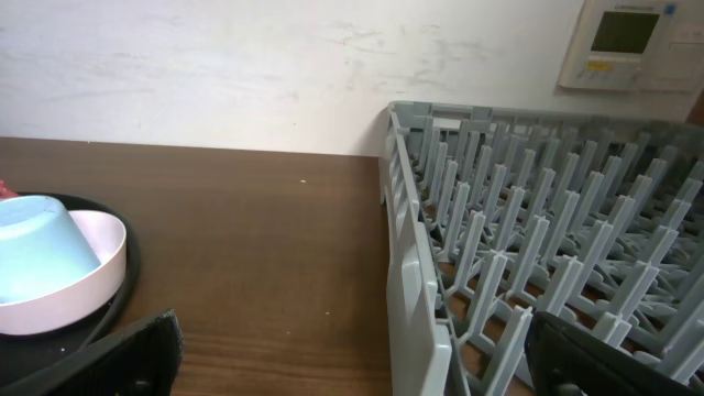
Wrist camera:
The lateral correction needed for the light-blue cup near (47, 256) is to the left.
To be in line with the dishwasher rack near (561, 227), the fingertips should slide 22.0 cm right.
Distance from the fingertips to the white bowl near (33, 317): 28.9 cm.
The axial distance from the jaws to the light-blue cup near (47, 256) is 14.9 cm.
